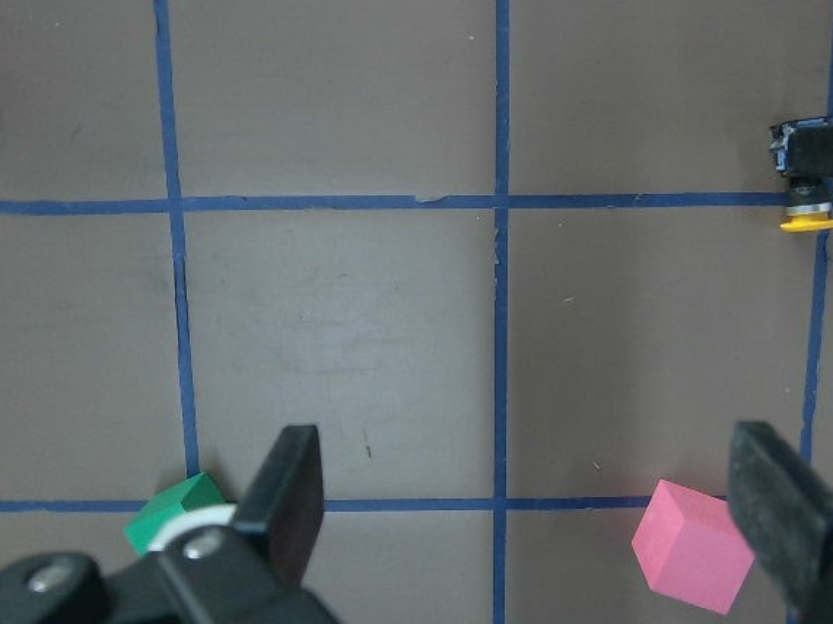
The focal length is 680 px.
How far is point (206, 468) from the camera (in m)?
0.528
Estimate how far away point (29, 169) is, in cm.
49.1
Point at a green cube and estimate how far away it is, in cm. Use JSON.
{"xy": [193, 493], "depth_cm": 50.0}
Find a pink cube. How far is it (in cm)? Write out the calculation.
Pixel: (695, 557)
Endpoints: (638, 528), (750, 567)
Span in pixels = sqrt((750 - 638)^2 + (567 - 528)^2) = 119 px
True span: about 8.3 cm
Distance = focal length * true span / span in pixels = 680 * 8.3 / 119 = 47.4 cm
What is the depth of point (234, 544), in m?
0.099
